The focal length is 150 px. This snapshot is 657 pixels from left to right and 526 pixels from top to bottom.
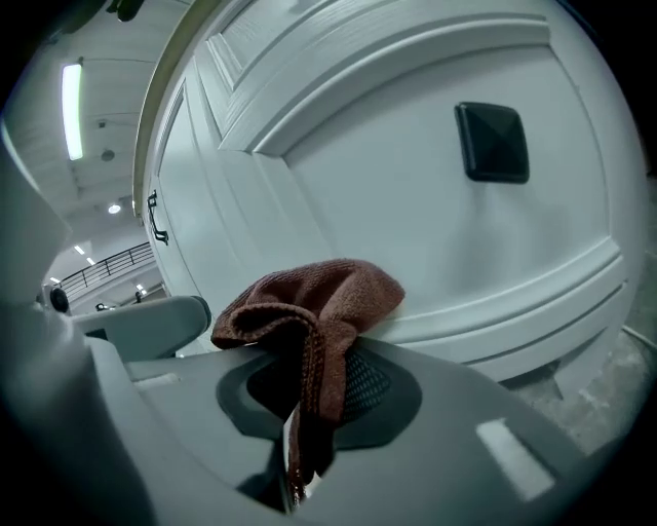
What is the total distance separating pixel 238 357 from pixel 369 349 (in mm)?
67

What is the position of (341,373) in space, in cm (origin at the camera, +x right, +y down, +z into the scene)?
(0.8, 7.1, 8.2)

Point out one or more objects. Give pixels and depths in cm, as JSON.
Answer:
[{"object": "cloth", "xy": [308, 303], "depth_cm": 9.7}]

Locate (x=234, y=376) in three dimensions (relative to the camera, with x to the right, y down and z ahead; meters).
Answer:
(-0.038, 0.048, 0.048)

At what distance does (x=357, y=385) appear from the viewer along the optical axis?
0.236 ft

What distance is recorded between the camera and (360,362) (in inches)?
2.87

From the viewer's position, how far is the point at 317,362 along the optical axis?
0.258 ft

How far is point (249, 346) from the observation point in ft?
0.24

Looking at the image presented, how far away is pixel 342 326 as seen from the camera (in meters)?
0.08

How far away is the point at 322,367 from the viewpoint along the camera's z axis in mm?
79

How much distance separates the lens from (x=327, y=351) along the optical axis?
80 mm

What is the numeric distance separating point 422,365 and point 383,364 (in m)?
0.02

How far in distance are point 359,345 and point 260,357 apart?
54 mm

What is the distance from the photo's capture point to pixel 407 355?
0.212 feet
